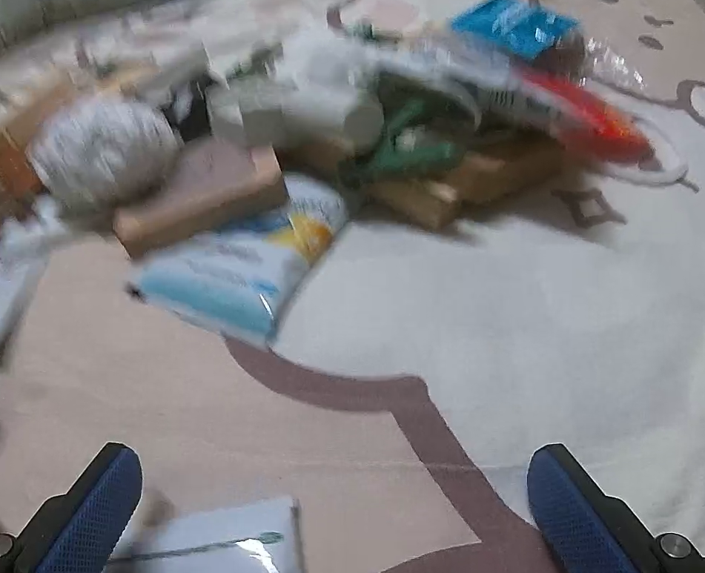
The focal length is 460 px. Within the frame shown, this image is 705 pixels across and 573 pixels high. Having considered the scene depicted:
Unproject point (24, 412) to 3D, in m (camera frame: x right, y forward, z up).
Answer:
(-0.119, 0.130, -0.044)

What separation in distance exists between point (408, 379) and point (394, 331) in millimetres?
18

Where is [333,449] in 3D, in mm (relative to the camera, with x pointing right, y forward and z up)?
(-5, 117, -43)

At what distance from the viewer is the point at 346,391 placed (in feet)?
0.421

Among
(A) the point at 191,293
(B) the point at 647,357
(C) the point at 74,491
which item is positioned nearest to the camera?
(C) the point at 74,491

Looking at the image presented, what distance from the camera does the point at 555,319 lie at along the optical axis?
5.37 inches

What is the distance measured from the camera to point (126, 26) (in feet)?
1.202

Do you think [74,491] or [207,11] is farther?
[207,11]

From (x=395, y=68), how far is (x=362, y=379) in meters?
0.109

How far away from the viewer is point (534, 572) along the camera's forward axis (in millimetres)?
88

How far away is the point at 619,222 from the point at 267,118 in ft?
0.495

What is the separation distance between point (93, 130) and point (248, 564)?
178 millimetres

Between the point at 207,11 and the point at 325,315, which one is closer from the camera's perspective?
the point at 325,315

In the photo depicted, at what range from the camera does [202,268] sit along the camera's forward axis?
0.522 ft

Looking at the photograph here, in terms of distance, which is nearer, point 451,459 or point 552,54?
point 451,459

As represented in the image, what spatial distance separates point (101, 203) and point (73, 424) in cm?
10.6

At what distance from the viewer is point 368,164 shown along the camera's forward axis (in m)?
0.165

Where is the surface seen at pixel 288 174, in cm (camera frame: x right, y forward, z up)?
(-2.8, 19.7, 5.0)

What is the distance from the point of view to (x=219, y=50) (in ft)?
1.006

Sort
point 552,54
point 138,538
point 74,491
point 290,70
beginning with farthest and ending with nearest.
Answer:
point 290,70
point 552,54
point 138,538
point 74,491

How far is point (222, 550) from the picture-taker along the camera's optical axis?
0.099 m

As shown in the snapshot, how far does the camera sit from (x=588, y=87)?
9.37 inches

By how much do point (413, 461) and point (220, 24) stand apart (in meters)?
0.373
